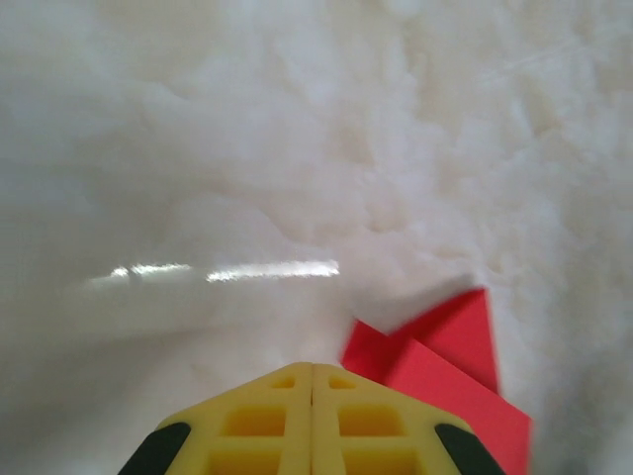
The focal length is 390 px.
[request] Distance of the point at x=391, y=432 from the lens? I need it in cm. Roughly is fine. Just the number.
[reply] 7
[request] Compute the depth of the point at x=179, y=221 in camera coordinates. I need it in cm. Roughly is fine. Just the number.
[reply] 10
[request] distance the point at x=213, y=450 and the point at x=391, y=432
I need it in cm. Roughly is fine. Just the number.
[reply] 3
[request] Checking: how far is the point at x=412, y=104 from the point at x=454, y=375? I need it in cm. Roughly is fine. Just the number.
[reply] 10
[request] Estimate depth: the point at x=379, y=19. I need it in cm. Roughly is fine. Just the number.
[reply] 14
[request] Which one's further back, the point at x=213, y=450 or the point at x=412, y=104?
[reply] point at x=412, y=104
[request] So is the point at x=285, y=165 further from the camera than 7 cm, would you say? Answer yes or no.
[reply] yes
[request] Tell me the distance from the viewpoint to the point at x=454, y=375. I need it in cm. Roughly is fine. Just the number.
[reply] 13
